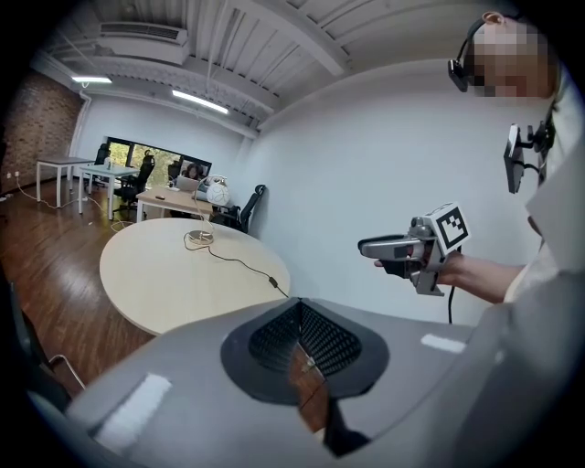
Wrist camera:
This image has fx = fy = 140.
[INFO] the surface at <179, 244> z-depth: 0.6 m
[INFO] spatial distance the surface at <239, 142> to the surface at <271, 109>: 1.7 m
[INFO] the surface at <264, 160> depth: 2.2 m
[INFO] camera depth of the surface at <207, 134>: 2.9 m
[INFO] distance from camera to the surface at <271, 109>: 2.1 m
